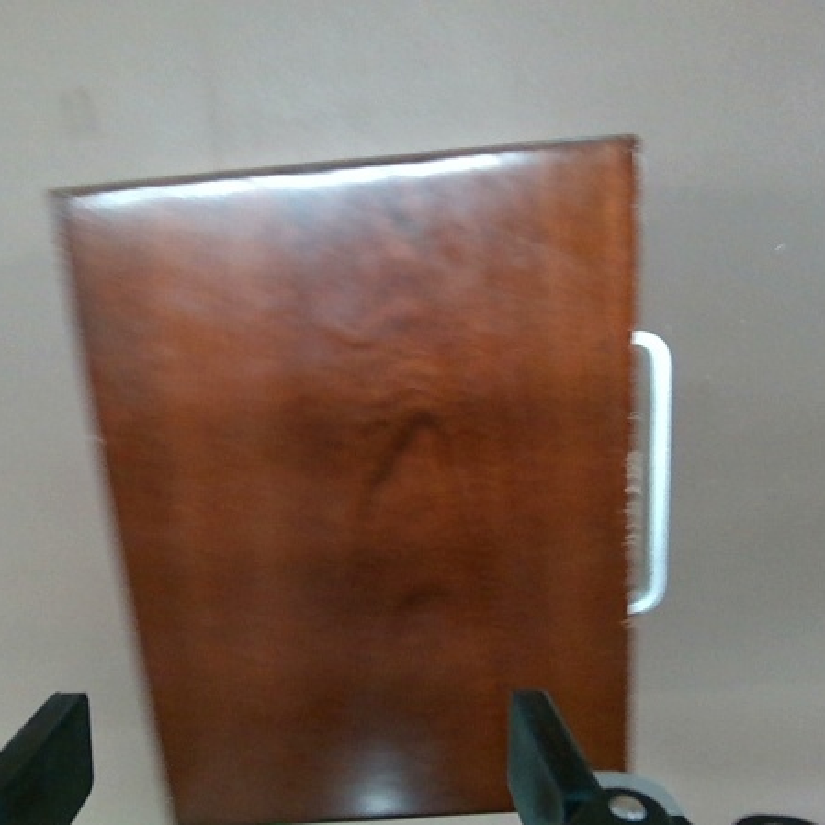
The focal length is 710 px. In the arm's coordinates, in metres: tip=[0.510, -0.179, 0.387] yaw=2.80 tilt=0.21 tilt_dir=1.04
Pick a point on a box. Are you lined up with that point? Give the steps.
Box: at (361, 478)
Where the gripper would land: (340, 468)
Error right in the picture ≈ 0.010 m
Error up in the picture ≈ -0.005 m
Picture right, in the arm's axes = (cos(yaw), sin(yaw)) = (cos(2.80), sin(2.80)) = (-0.942, 0.335)
Picture up, in the arm's axes = (-sin(yaw), cos(yaw)) = (-0.335, -0.942)
Move = error right × picture right + error up × picture up = 0.010 × (-0.942, 0.335) + (-0.005) × (-0.335, -0.942) = (-0.008, 0.008) m
Goal = tip + move = (0.510, -0.179) + (-0.008, 0.008) = (0.502, -0.171) m
Distance to move = √((-0.008)² + 0.008²) = 0.011 m
Lined up (within 0.02 m)? 0.011 < 0.02, so yes
